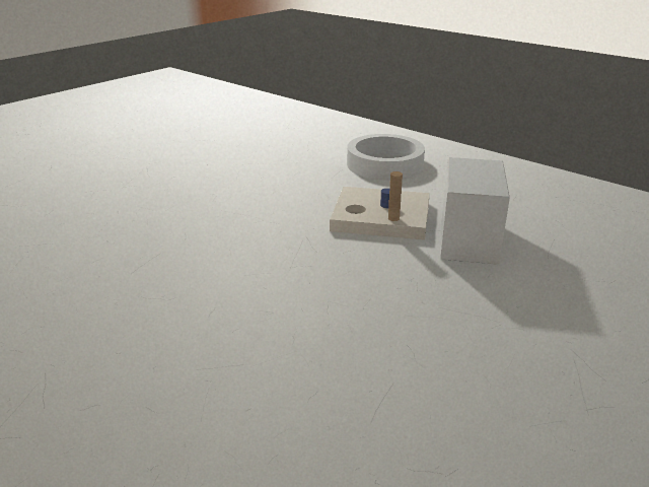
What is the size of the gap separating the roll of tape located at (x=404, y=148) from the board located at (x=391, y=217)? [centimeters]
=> 5.6
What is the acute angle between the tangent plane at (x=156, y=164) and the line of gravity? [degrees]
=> 90
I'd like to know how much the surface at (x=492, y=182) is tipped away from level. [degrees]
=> 0
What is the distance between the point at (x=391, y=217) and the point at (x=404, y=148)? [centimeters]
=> 21.1
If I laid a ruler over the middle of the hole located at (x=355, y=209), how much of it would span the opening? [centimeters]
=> 2.2
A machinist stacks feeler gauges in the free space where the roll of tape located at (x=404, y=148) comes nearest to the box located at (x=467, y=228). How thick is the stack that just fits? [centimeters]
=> 10.8
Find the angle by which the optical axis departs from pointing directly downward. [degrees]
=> 60
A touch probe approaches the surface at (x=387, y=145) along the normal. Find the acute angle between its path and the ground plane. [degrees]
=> 0
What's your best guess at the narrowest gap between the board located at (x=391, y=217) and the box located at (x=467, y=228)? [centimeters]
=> 1.5
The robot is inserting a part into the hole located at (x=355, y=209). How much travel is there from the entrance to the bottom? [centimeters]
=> 0.9
